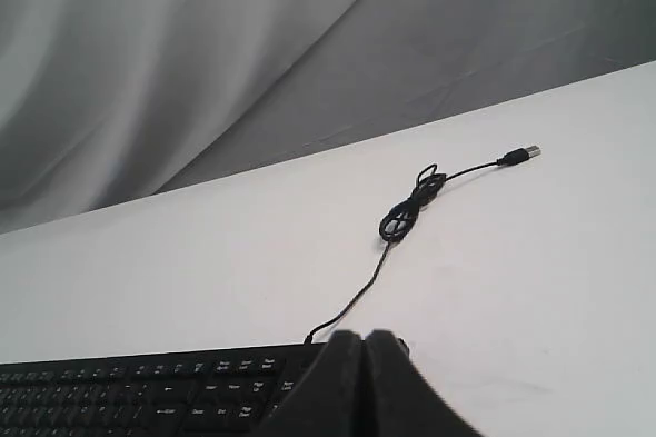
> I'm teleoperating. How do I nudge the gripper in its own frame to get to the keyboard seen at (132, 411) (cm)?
left: 15.7 / down: 17.6 / forward: 22.9
